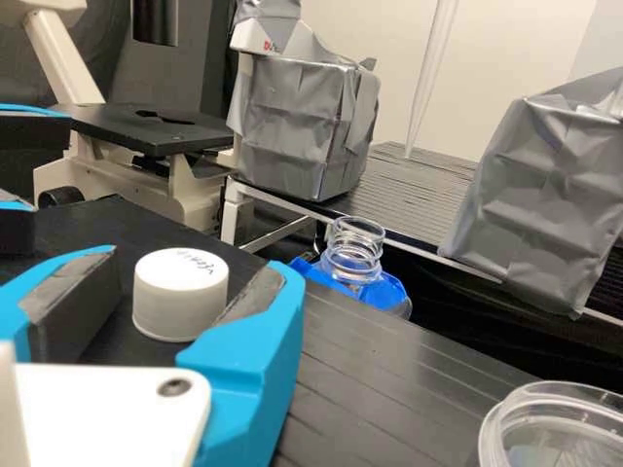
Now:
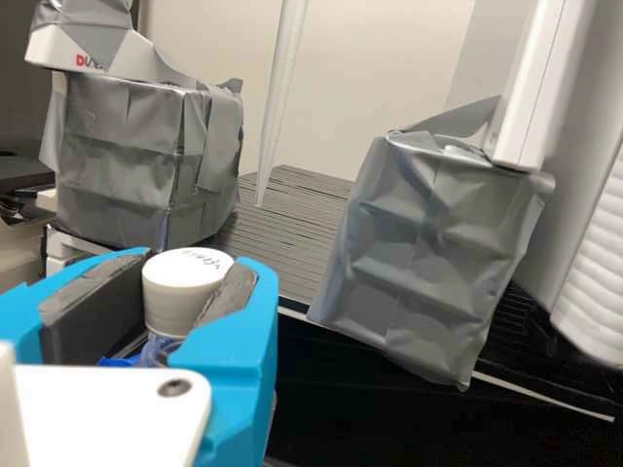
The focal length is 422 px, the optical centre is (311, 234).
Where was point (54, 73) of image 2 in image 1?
[242, 58]
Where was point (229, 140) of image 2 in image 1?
[368, 110]
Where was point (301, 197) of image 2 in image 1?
[413, 169]
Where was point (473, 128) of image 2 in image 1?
[600, 98]
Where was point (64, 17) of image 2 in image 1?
[260, 12]
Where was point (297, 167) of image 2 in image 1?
[404, 144]
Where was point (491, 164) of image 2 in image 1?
[617, 121]
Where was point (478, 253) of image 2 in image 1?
[600, 197]
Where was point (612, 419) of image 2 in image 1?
out of view
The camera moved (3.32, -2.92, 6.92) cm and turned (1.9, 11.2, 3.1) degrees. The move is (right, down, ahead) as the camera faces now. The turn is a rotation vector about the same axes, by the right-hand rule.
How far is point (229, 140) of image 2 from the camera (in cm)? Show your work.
Match in image 1: (368, 110)
Lens distortion: small
Without the rotation = (368, 110) rotated by (-1.9, -11.2, -3.1) degrees = (279, 125)
Disparity in x = 279 − 229 = 50 px
Pixels from centre = 279 − 311 = -32 px
Depth = (focal length × move right − pixels from centre × move ahead) ÷ disparity = (422 × 3.32 − (-32) × 6.92) ÷ 50 = (1401.04 − (-221.44)) ÷ 50 = 1622.48 ÷ 50 = 32.4 cm
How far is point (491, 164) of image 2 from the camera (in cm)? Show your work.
Match in image 1: (617, 121)
Lens distortion: small
Without the rotation = (617, 121) rotated by (-1.9, -11.2, -3.1) degrees = (499, 135)
Disparity in y = 135 − 164 = -29 px
Pixels from centre = 135 − 234 = -99 px
Depth = (focal length × move down − pixels from centre × move ahead) ÷ disparity = (422 × (-2.92) − (-99) × 6.92) ÷ (-29) = (-1232.24 − (-685.08)) ÷ (-29) = -547.16 ÷ (-29) = 18.9 cm
